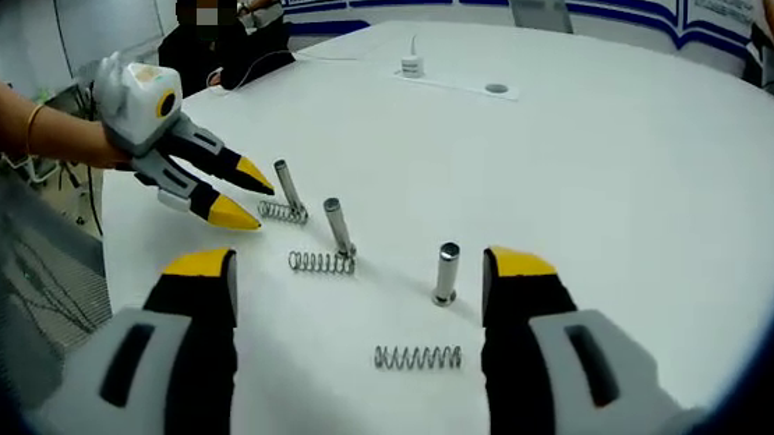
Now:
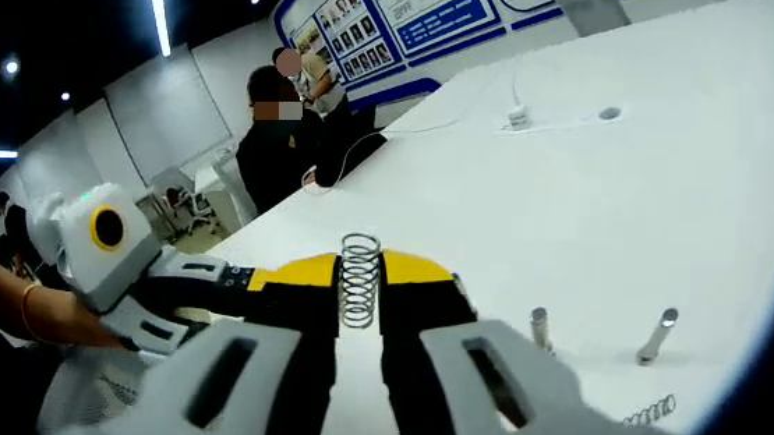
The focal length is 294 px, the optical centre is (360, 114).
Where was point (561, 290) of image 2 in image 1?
[379, 211]
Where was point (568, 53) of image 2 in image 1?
[493, 33]
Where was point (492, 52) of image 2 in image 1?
[431, 14]
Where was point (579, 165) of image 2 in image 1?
[445, 118]
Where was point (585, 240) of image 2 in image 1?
[418, 177]
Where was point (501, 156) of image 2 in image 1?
[381, 94]
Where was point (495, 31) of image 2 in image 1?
out of view
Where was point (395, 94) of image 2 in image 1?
[329, 28]
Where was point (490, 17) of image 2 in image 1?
out of view
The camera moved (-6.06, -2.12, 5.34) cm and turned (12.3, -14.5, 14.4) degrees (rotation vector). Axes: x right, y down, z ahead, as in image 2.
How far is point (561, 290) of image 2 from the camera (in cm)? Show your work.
Match in image 1: (379, 211)
Lens distortion: too large to triangulate
Depth by eye ≈ 16.9 cm
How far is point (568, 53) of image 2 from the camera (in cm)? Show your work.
Match in image 1: (493, 33)
Lens distortion: too large to triangulate
Depth by eye ≈ 71.2 cm
